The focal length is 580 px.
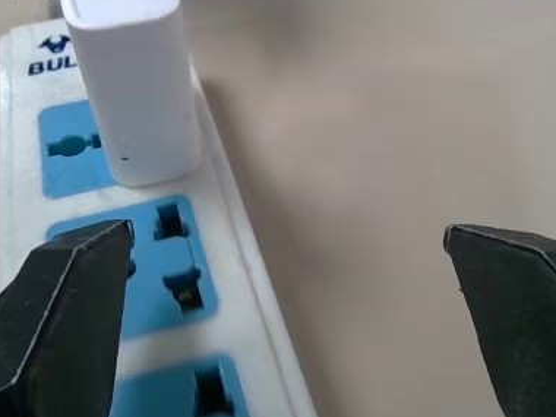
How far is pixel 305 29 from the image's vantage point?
0.219 m

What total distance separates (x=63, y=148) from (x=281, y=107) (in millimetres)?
73

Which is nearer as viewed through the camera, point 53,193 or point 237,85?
point 53,193

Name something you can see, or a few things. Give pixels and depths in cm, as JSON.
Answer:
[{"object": "white charger", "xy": [128, 50], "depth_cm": 11.6}]

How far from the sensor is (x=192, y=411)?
0.114m

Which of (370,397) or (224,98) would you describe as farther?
(224,98)

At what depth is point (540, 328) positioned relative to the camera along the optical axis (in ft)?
0.258

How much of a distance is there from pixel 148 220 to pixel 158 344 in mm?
32

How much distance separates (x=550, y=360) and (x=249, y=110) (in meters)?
0.133

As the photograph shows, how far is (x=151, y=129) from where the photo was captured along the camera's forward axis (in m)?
0.132

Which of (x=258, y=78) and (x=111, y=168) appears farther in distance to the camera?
(x=258, y=78)

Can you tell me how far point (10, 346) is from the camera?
6.1 centimetres

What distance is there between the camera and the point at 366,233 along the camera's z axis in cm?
15.8

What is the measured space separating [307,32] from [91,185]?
0.113m

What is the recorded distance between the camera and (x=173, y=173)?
145mm

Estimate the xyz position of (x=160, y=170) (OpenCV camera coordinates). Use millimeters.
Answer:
(-29, -10, 142)

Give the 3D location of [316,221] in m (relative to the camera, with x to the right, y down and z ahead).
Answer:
(0.010, 0.003, 0.160)

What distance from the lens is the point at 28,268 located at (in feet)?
0.236
